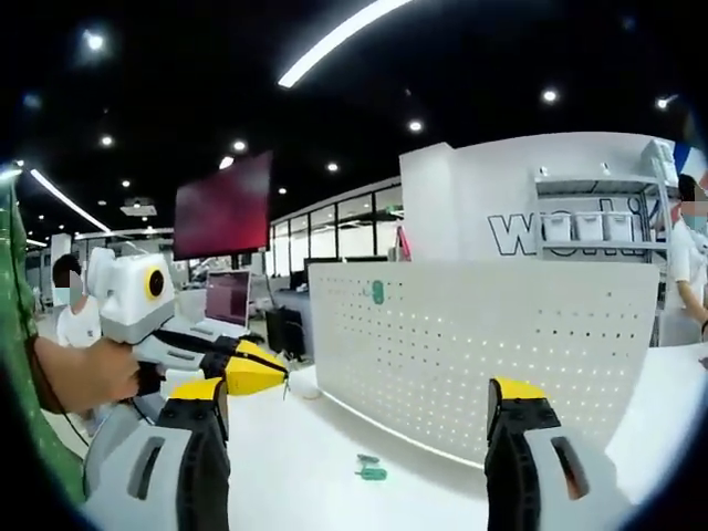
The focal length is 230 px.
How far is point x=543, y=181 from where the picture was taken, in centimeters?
141.0 cm
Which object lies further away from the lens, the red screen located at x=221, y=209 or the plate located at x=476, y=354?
the red screen
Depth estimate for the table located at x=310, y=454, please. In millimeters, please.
360 mm
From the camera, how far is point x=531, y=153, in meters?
1.834 m
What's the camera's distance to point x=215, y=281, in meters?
0.930 m
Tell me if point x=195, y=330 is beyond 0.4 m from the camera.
no
